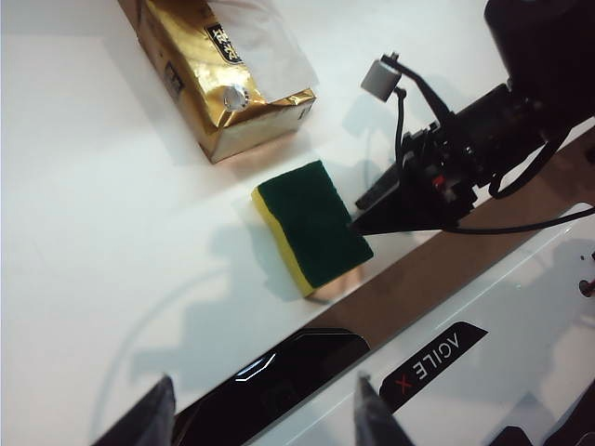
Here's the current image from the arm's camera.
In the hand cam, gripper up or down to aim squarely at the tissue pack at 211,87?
Up
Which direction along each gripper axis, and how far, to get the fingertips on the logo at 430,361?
4.9 inches to the right, 8.8 inches down, 8.7 inches forward
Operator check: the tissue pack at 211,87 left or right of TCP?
Left
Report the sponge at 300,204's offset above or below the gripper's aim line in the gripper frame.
3.3 inches down
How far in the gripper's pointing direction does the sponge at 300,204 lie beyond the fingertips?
10.5 inches
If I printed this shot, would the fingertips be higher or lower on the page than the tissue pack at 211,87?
Lower
